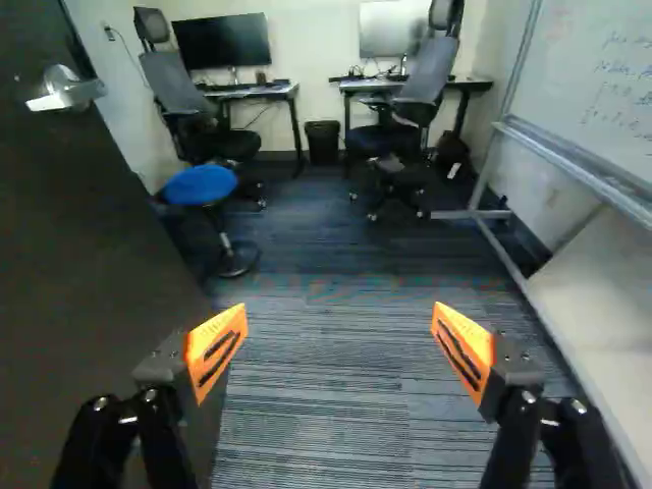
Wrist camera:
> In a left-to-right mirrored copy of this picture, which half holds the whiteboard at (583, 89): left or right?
left
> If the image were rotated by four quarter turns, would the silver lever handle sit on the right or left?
left
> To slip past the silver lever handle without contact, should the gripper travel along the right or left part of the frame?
right
